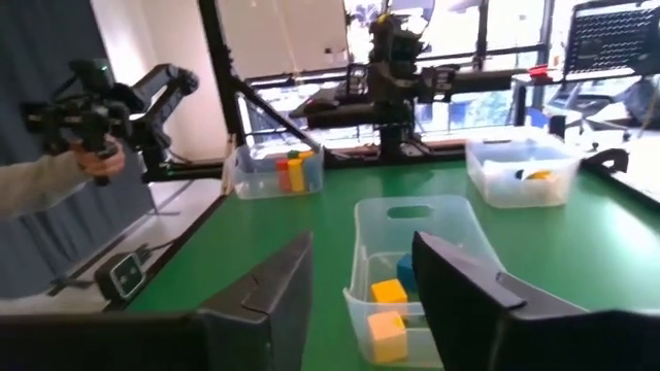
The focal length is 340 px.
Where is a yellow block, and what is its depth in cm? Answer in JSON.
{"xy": [388, 335], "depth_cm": 28.1}
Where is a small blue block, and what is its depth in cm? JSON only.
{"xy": [406, 284], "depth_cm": 37.7}
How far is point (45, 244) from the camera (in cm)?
189.3
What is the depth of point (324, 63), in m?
2.957
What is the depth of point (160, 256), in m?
0.518
